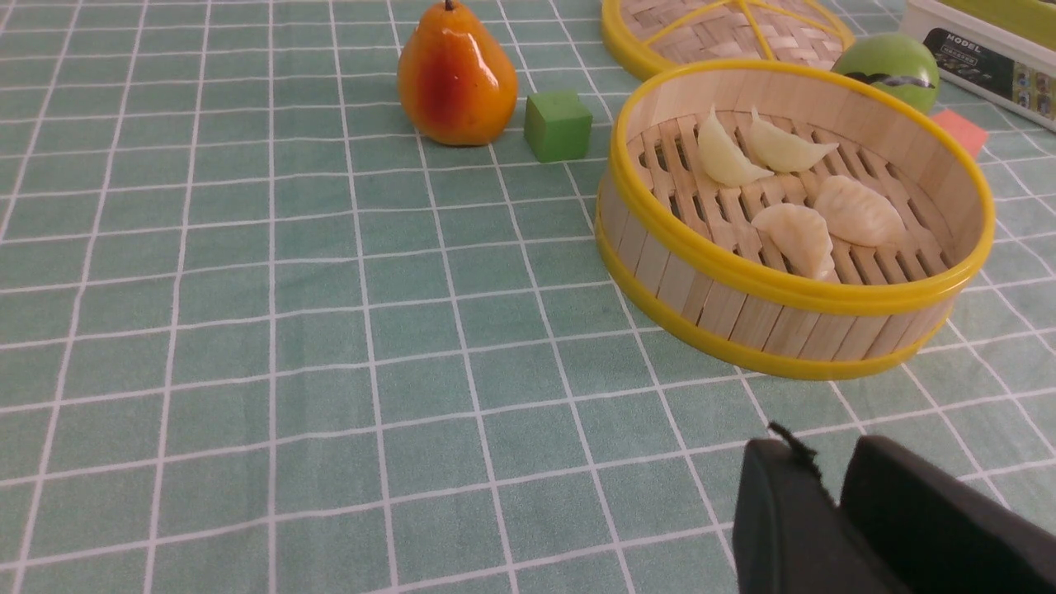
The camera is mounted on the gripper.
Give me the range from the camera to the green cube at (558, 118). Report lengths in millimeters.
491 millimeters, roughly.
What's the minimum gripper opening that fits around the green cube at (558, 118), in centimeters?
I'd estimate 4.8 centimeters.
